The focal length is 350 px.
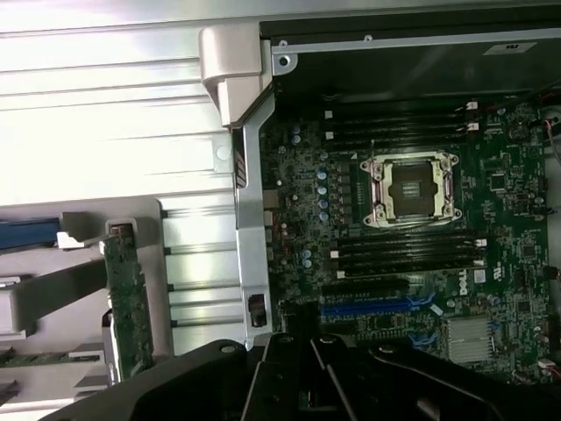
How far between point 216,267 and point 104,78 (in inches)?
9.18

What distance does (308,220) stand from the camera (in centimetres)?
35.2

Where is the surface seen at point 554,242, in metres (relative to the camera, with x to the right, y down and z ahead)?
(0.293, 0.029, 0.364)

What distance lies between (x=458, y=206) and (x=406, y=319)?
5.07 inches

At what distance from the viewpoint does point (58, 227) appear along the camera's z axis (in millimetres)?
325

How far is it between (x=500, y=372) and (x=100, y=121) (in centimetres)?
50.1

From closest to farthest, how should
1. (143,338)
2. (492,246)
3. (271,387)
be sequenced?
(271,387) < (143,338) < (492,246)

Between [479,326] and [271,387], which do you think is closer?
[271,387]

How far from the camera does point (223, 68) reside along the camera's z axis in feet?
0.65

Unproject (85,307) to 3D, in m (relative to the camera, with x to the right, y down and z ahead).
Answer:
(-0.207, 0.099, 0.365)

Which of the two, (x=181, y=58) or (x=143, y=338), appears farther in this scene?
(x=181, y=58)

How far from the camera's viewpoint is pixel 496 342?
360mm

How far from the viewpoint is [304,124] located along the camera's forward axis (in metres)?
0.35

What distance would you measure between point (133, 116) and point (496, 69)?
0.34 metres

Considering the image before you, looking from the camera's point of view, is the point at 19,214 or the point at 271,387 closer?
the point at 271,387

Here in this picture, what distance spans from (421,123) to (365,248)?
5.49 inches

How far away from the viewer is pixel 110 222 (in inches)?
12.75

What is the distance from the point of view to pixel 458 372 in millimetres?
90

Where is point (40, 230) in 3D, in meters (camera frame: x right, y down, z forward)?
(-0.212, 0.014, 0.303)

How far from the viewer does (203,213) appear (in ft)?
1.21

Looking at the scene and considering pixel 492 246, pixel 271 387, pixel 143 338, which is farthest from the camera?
pixel 492 246

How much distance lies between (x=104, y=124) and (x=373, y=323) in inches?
13.88

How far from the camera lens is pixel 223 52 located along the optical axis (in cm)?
19.9
